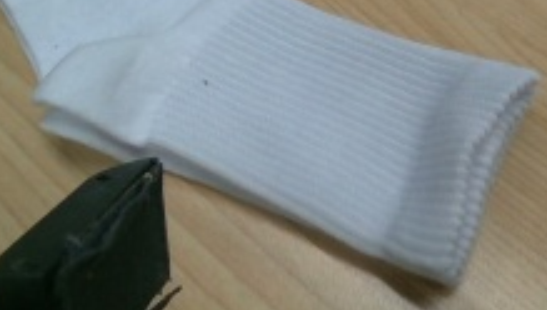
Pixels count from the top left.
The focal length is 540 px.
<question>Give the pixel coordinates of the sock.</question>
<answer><305, 123></answer>
